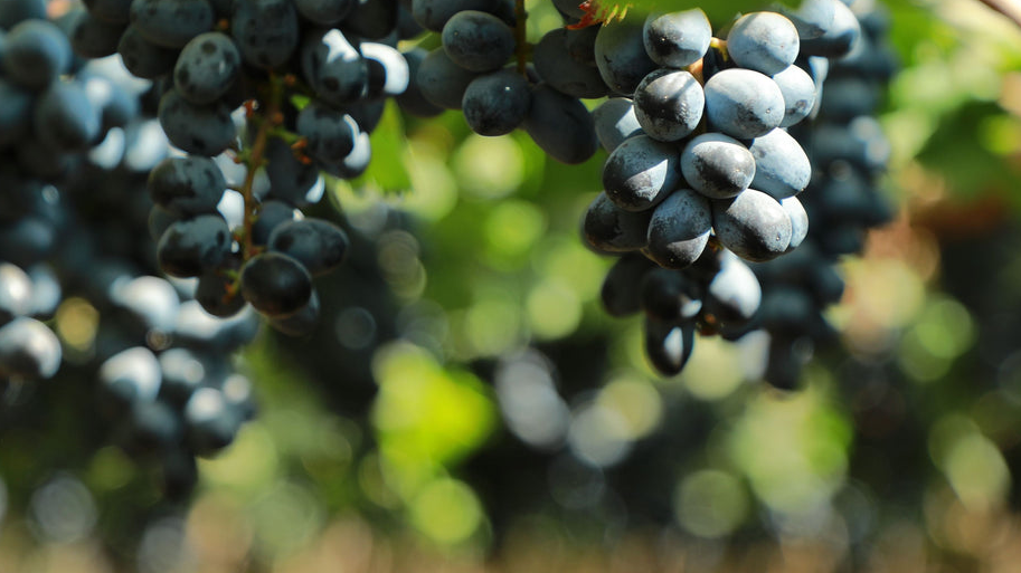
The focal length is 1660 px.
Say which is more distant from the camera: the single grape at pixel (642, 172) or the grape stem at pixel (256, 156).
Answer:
That would be the grape stem.
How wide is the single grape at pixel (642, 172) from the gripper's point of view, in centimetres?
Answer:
1.9 cm, roughly.
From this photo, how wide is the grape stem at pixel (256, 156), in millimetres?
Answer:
Probably around 4 mm.
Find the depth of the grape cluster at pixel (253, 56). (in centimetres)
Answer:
Its depth is about 52.4 cm.
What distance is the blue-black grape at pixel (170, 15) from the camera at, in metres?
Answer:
0.522 m.
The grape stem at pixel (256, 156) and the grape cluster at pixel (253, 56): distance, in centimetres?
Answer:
3.4 cm or so.
